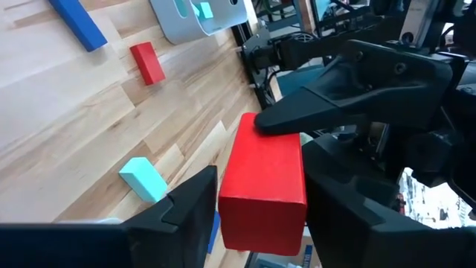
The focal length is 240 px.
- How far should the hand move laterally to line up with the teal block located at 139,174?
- 14.6 cm left to line up with the teal block located at 139,174.
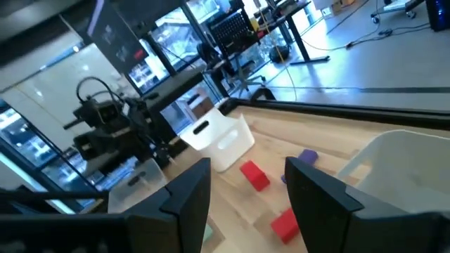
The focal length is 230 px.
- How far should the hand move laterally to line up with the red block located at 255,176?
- 3.6 cm right to line up with the red block located at 255,176.
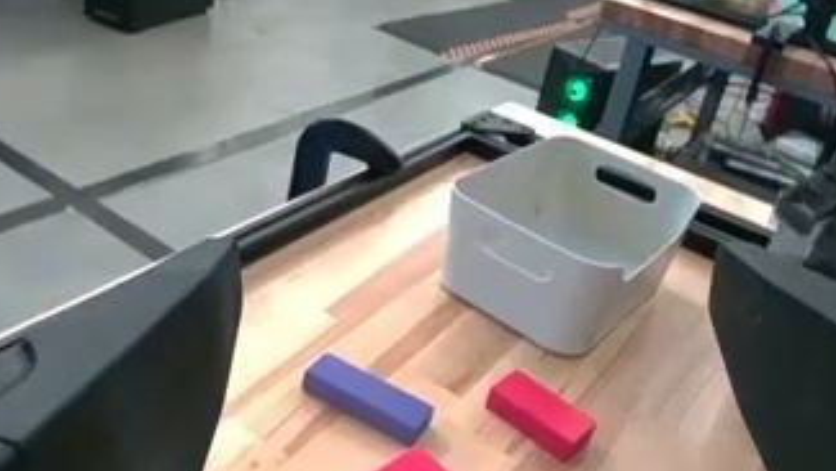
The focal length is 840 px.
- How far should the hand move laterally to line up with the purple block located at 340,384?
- 5.6 cm left to line up with the purple block located at 340,384.
